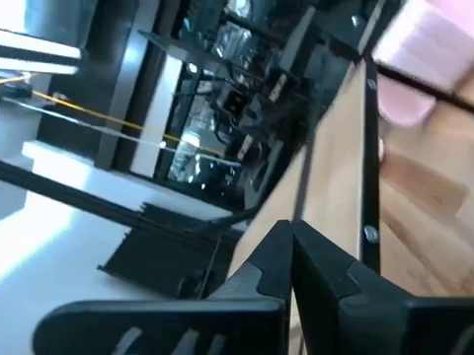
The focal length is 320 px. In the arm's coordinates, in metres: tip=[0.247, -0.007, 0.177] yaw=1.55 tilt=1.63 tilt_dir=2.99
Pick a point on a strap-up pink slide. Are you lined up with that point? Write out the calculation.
Strap-up pink slide: at (433, 44)
Where the gripper would land if lowered straight down: right of the picture
Offset right in the picture ≈ 0.173 m (measured parallel to the ground, though from here the point appears left of the landing spot)
Offset up in the picture ≈ 0.268 m
Picture right, in the arm's axes = (cos(yaw), sin(yaw)) = (cos(1.55), sin(1.55)) = (0.021, 1.000)
Picture up, in the arm's axes = (-sin(yaw), cos(yaw)) = (-1.000, 0.021)
Move = offset right × picture right + offset up × picture up = 0.173 × (0.021, 1.000) + 0.268 × (-1.000, 0.021) = (-0.264, 0.179) m
New position = tip + move = (0.247, -0.007) + (-0.264, 0.179) = (-0.017, 0.172) m
Distance to move = √((-0.264)² + 0.179²) = 0.319 m
Lined up (within 0.02 m)? 0.319 ≥ 0.02, so no
